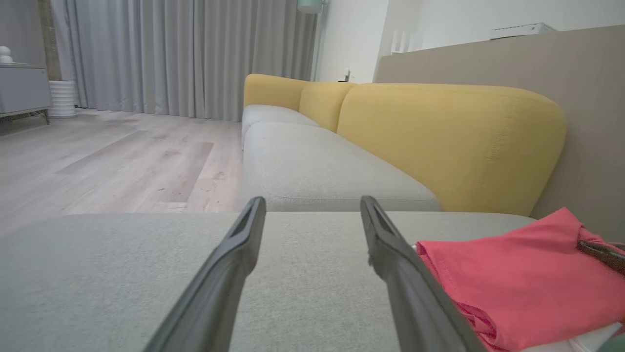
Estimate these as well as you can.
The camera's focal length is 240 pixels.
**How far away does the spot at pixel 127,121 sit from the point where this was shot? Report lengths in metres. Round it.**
2.50 metres from the camera.

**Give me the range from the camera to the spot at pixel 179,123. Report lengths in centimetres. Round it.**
Its depth is about 275 centimetres.

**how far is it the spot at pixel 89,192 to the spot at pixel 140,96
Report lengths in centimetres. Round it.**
Roughly 254 centimetres.

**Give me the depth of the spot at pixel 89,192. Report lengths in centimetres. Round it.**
Around 108 centimetres.

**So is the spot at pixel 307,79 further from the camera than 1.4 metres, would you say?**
Yes

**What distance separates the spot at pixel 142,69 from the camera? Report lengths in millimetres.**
Estimated at 2892 millimetres.

